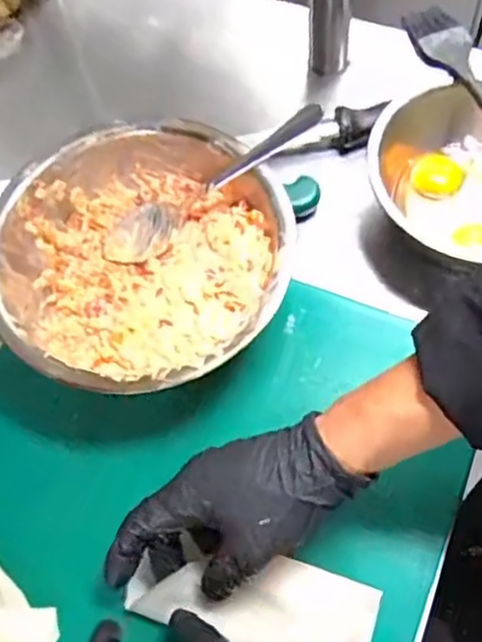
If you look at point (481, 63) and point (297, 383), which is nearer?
point (297, 383)

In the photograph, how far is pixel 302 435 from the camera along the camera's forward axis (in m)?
0.383

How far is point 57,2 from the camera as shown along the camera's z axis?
747 millimetres

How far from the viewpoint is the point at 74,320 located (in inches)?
19.90

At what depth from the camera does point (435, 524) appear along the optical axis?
1.433 ft

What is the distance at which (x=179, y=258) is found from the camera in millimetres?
522

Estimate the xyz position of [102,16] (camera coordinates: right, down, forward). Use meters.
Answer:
(-0.147, -0.325, 0.758)

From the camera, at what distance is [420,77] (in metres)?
0.649

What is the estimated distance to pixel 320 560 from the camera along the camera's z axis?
0.438 m

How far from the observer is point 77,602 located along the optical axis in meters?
0.441

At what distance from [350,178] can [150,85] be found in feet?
1.068

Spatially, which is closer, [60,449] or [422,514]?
[422,514]

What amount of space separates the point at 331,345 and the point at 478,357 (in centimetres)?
17.4

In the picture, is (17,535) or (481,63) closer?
(17,535)

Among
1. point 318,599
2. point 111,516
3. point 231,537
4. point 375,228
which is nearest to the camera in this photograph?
point 231,537

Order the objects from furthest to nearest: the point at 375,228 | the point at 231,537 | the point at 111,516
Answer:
the point at 375,228 > the point at 111,516 > the point at 231,537

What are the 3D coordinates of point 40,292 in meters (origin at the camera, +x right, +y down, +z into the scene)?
(-0.149, -0.021, 0.527)

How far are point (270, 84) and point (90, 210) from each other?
32.0 cm

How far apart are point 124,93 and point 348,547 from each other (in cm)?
59.4

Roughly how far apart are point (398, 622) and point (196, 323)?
0.762ft

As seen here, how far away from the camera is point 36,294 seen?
0.522 meters

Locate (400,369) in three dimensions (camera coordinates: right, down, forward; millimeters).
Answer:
(87, 26, 375)

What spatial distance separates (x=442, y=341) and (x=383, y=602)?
17.8 centimetres
